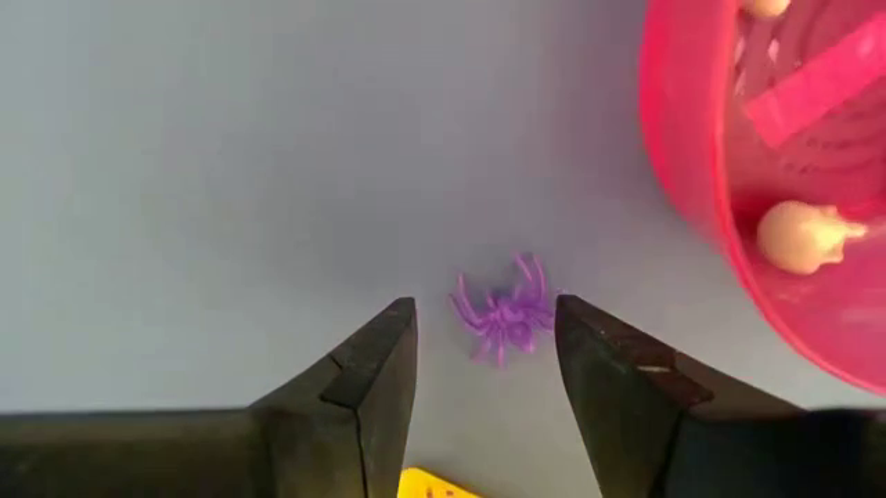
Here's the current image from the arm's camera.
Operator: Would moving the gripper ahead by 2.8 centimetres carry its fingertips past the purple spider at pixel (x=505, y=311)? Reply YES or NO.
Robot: YES.
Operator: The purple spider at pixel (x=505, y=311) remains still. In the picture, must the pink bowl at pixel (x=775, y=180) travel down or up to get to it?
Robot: Down.
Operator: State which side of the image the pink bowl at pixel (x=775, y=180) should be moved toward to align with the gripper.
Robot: Left.
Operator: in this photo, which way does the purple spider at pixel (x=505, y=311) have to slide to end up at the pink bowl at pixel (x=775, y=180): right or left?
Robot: Right.
